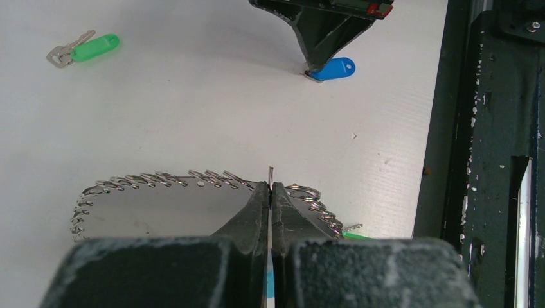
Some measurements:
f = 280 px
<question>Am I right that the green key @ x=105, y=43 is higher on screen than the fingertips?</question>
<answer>yes</answer>
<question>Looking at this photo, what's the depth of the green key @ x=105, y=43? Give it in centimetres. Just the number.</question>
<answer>28.0</answer>
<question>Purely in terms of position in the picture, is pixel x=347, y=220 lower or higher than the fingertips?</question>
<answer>lower</answer>
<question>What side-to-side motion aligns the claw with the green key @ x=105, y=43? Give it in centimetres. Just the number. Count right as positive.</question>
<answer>-17.0</answer>
